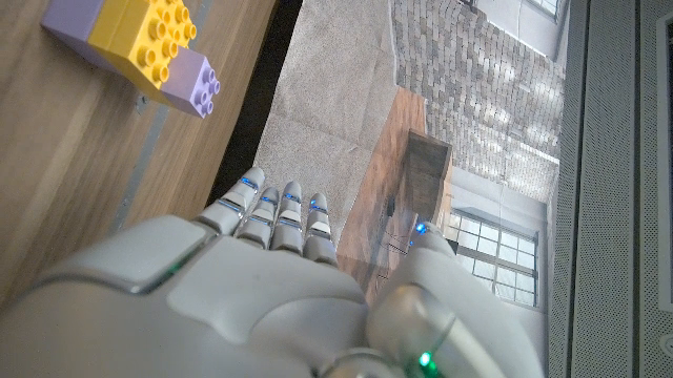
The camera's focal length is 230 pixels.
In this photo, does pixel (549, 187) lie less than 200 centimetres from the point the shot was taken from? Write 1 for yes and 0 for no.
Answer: 1
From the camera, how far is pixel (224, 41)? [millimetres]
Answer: Approximately 318 millimetres
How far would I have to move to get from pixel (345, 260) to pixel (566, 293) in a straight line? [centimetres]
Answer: Approximately 128.3 centimetres
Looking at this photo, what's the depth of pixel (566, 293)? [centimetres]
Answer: Approximately 110.1 centimetres
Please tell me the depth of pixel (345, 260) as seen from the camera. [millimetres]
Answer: Approximately 476 millimetres
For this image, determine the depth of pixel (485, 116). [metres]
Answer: Approximately 0.610 metres
